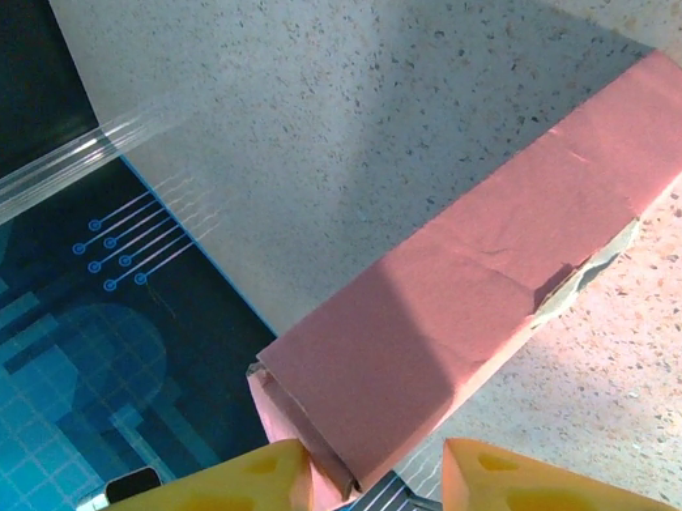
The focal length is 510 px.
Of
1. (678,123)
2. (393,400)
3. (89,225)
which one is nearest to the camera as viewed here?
(393,400)

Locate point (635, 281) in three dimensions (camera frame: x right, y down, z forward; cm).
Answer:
(10.7, 0.9, 17.9)

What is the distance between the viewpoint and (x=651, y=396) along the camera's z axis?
8.19 inches

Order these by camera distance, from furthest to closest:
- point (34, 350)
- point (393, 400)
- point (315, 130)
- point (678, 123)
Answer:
point (34, 350) → point (315, 130) → point (678, 123) → point (393, 400)

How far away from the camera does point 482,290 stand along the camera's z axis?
0.10 metres

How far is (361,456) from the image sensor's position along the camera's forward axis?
83mm

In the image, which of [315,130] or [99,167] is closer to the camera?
[315,130]

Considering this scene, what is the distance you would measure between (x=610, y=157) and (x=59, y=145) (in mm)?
851

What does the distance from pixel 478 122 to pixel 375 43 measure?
0.182 ft

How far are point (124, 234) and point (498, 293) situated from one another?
797 millimetres

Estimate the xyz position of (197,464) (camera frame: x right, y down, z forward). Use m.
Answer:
(-0.201, 0.295, 0.720)

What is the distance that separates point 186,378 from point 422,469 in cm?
37.0

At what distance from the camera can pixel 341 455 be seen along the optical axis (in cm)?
8.3

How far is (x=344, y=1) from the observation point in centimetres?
21.1

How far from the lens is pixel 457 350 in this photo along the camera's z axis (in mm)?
93

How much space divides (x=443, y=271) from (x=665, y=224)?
3.96 inches

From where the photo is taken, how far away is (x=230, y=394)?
76.1 cm

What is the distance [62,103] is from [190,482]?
2.621 feet

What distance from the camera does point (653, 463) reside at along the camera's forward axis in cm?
23.4

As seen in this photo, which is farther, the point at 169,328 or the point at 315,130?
the point at 169,328

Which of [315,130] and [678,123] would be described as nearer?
[678,123]

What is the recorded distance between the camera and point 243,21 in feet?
0.92

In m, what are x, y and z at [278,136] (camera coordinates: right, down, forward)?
(-0.039, -0.076, 0.334)
